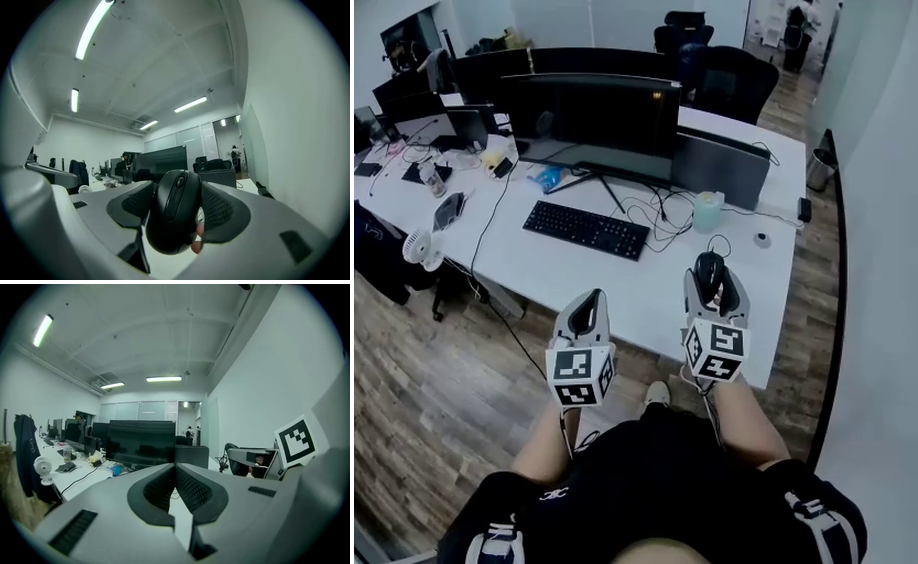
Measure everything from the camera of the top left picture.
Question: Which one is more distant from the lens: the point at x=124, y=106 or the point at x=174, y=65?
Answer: point at x=124, y=106

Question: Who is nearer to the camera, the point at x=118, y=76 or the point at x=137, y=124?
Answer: point at x=118, y=76

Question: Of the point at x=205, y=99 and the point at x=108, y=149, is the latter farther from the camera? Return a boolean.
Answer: True

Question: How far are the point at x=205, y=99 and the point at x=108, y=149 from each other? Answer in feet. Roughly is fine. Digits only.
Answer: 19

